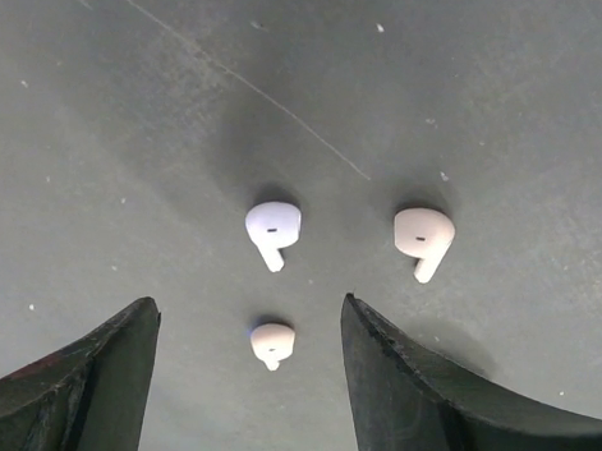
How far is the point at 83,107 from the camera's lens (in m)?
0.15

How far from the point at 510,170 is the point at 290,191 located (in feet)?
0.21

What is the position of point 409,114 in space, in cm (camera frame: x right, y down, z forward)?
(2.9, -3.0, 14.0)

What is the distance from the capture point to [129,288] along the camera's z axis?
0.21 meters

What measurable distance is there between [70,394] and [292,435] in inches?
8.48

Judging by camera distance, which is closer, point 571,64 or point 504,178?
point 571,64

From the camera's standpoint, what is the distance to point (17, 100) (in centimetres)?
15.4

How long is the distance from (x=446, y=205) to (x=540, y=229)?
0.03 m

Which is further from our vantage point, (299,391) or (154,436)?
(154,436)

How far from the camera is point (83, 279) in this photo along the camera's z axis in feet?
0.69

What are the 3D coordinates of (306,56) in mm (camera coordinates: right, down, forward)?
(1, -44, 134)

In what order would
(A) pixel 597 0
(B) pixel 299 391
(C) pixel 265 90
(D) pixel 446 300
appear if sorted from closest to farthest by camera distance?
(A) pixel 597 0 < (C) pixel 265 90 < (D) pixel 446 300 < (B) pixel 299 391

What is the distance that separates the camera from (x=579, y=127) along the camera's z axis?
136 mm

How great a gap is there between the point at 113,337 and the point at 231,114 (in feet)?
0.25

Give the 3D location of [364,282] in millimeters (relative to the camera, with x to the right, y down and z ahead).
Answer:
(23, 21, 185)

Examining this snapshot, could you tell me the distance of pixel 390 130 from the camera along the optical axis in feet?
0.47

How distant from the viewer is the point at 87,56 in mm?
141

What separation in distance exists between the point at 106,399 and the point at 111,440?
0.01m

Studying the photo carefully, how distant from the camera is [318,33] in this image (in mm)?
129

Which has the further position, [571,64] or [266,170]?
[266,170]

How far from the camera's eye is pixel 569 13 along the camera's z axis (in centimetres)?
11.9

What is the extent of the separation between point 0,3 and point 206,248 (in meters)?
0.10

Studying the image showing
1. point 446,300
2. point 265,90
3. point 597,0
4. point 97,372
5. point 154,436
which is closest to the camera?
point 97,372
